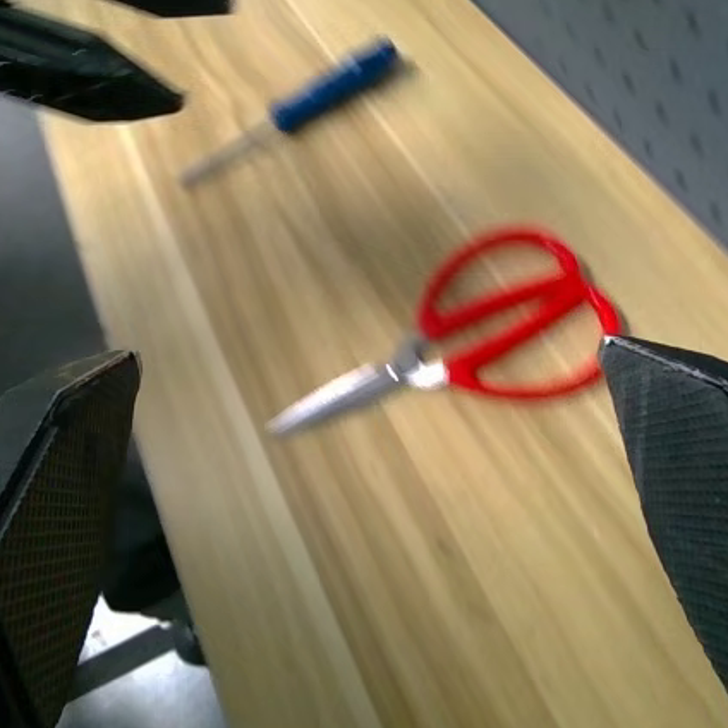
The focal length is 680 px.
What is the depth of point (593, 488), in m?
0.274
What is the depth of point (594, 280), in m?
0.319
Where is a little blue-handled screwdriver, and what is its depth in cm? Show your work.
Pixel: (371, 64)
Edge pixels: (181, 179), (396, 50)
Apparent size = √((396 − 181)² + (179 − 50)²) = 251 px
Real size ≈ 15.3 cm
Depth = focal length × real size / apparent size = 680 × 15.3 / 251 = 41.5 cm
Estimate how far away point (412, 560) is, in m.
0.274
